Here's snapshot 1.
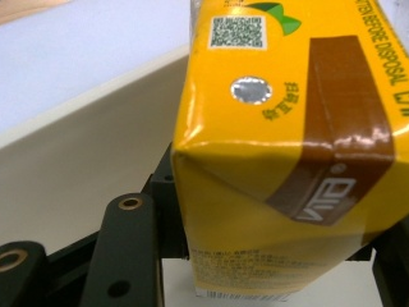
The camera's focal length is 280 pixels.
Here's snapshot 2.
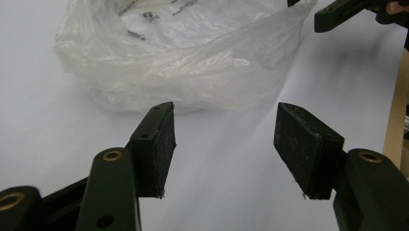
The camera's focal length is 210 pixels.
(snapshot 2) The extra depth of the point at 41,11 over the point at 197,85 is 6.8 cm.
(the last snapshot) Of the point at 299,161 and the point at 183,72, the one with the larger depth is the point at 183,72.
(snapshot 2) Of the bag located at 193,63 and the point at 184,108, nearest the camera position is the bag located at 193,63.
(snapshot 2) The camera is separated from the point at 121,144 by 18.6 cm.
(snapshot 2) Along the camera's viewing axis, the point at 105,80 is 18.0 cm out.
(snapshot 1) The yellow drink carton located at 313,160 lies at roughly 4.2 cm from the camera.
